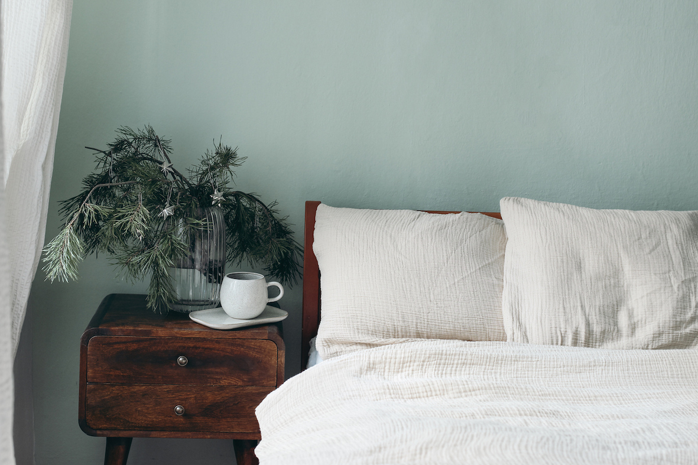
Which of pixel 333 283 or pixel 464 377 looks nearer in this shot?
pixel 464 377

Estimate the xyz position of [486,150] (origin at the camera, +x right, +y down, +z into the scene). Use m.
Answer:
(0.48, -0.28, 1.72)

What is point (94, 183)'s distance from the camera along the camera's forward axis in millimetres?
1454

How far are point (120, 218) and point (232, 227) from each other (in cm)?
32

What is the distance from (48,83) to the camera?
3.69 ft

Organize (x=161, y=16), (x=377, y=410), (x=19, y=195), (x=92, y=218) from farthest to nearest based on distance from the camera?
(x=161, y=16) > (x=92, y=218) > (x=19, y=195) > (x=377, y=410)

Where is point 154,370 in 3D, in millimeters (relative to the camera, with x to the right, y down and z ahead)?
(-513, 363, 1314)

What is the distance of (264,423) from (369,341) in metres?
0.35

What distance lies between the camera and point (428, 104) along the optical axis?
5.54ft

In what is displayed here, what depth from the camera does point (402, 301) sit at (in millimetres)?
1320

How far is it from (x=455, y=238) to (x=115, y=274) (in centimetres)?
111

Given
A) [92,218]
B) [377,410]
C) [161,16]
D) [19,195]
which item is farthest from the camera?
[161,16]

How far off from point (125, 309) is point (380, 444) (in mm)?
991

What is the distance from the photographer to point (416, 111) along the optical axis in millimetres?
1690

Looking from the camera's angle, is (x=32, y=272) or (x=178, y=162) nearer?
(x=32, y=272)

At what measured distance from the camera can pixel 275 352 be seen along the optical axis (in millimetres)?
1344

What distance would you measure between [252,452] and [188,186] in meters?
0.80

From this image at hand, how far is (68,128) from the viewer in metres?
1.59

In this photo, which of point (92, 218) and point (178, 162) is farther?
point (178, 162)

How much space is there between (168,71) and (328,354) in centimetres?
104

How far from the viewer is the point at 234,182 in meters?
1.65

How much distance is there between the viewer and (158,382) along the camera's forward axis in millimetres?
1317

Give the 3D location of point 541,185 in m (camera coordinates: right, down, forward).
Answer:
(0.68, -0.17, 1.74)
